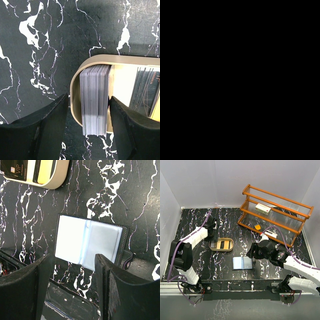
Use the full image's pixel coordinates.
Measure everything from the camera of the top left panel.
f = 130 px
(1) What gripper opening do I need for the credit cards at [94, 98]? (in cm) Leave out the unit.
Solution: 2.7
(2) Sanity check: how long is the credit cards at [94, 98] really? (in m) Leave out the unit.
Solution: 0.083
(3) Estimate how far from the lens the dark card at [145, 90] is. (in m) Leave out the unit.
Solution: 0.187
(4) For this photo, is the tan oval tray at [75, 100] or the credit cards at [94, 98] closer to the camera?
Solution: credit cards
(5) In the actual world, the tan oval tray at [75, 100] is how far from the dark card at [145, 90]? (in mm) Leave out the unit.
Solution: 103
